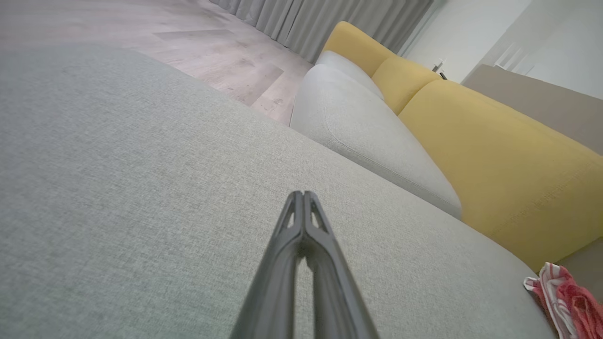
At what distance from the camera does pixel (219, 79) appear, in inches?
51.2
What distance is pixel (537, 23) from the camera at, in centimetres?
136.2
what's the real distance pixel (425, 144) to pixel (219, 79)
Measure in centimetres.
116.6
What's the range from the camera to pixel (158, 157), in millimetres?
196
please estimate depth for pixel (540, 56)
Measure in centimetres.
140.7
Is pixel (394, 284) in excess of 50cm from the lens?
no
